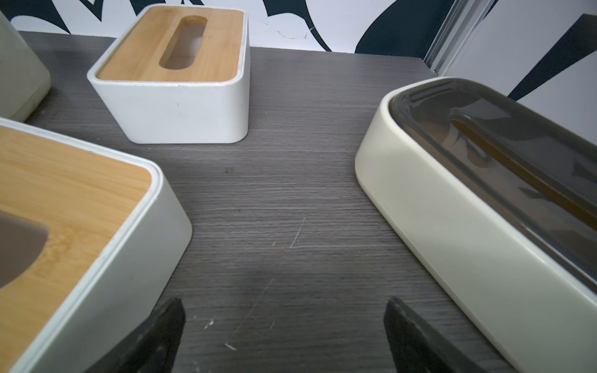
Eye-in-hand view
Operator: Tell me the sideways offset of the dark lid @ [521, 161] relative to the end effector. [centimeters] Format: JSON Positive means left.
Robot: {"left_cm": -14.6}
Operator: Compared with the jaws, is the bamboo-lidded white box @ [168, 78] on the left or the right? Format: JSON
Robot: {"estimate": "left"}
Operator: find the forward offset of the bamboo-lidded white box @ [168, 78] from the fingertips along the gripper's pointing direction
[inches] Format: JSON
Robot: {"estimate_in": 5.0}
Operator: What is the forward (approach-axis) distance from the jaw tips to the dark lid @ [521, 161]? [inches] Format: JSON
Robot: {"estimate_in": 2.5}
